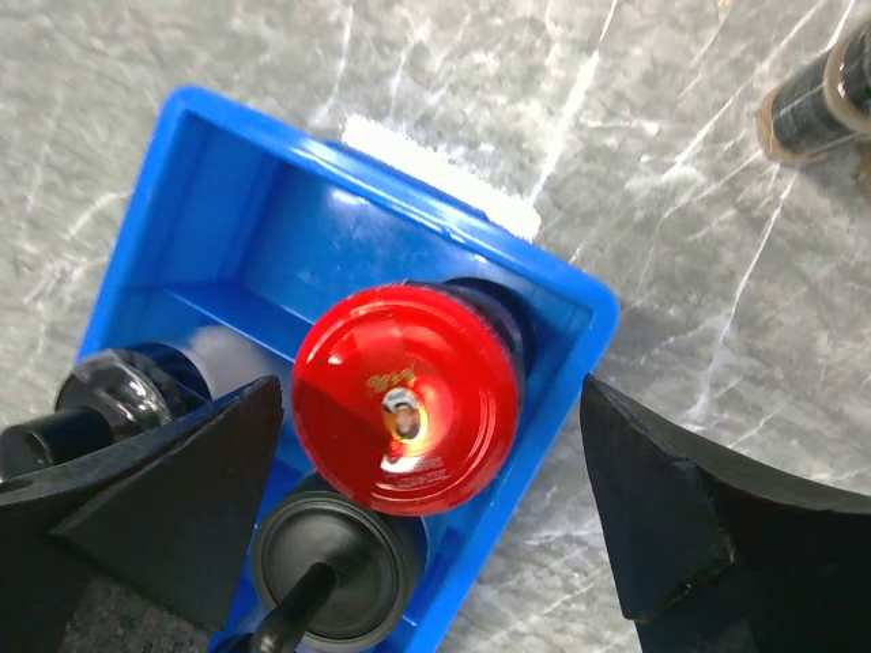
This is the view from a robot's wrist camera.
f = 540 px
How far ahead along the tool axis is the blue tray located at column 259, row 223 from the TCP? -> 0.151 metres
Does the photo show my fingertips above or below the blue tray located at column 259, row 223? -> below
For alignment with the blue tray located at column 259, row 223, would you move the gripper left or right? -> left
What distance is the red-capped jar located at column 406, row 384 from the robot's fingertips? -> 0.006 metres
